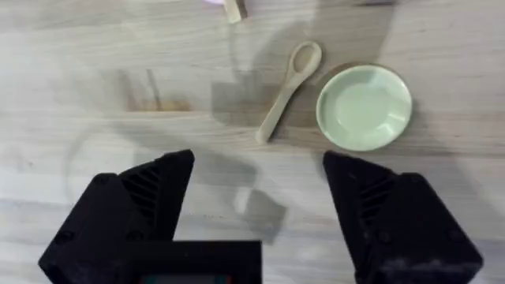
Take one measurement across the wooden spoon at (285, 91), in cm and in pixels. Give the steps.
Real span: about 11.1 cm
Edges: (257, 140), (315, 42)
Apparent span = sqrt((315 - 257)^2 + (140 - 42)^2) = 114 px
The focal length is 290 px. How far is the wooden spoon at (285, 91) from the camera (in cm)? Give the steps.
Depth = focal length * real span / apparent span = 290 * 11.1 / 114 = 28.2 cm
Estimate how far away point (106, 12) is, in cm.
28.3
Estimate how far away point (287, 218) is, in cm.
34.1
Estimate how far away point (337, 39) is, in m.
0.250
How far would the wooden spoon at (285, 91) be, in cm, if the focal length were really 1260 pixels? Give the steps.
Depth = focal length * real span / apparent span = 1260 * 11.1 / 114 = 122.7 cm
